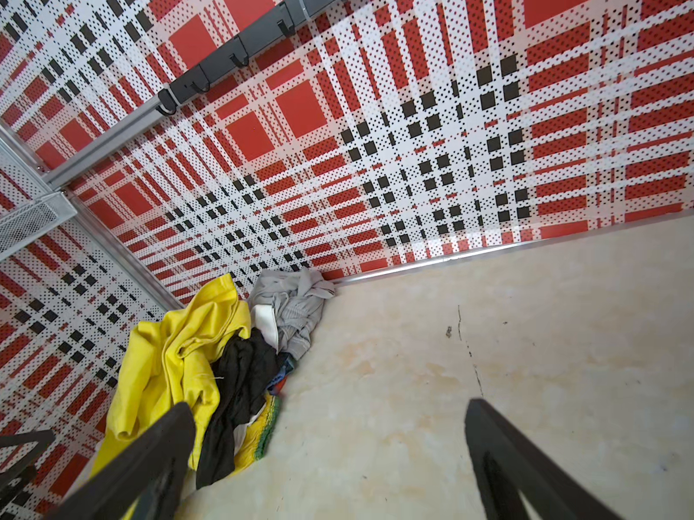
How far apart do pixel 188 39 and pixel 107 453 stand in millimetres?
637

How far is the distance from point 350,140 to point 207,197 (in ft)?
1.136

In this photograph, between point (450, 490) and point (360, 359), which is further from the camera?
point (360, 359)

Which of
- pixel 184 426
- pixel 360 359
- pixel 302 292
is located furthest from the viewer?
pixel 302 292

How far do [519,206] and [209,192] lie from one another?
24.27 inches

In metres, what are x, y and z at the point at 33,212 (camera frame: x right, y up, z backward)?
(-0.683, 0.096, -0.596)

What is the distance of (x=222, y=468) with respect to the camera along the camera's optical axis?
419mm

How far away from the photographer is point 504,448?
79mm

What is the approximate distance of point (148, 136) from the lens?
557 millimetres

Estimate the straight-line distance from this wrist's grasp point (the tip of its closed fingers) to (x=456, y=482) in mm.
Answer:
314

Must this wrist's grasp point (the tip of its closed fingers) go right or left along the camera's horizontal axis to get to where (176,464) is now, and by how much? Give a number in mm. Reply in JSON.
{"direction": "left", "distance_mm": 46}

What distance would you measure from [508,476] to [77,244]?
0.943 meters

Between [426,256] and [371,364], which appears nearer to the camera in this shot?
[371,364]

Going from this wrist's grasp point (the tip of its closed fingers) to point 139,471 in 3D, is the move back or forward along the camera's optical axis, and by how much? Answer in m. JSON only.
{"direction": "back", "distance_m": 0.024}

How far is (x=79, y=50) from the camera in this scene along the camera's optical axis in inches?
18.64

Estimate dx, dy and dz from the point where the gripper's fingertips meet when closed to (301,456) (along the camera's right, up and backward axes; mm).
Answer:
(-59, -210, -318)

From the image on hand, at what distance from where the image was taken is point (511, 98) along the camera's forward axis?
0.433m

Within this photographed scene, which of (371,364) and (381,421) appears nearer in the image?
(381,421)

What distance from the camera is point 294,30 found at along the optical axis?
38.2cm

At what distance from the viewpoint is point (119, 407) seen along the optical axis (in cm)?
42.8

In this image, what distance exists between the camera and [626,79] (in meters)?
0.397

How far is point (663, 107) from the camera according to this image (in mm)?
406

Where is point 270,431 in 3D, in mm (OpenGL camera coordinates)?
(-122, -253, -459)

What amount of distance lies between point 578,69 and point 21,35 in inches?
34.98

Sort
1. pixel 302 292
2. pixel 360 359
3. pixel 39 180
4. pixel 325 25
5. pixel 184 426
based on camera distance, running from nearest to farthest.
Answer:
1. pixel 184 426
2. pixel 325 25
3. pixel 360 359
4. pixel 302 292
5. pixel 39 180

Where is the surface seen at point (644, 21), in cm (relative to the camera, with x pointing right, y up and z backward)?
(35.2, 26.7, -36.0)

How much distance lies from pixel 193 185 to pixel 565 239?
2.353 ft
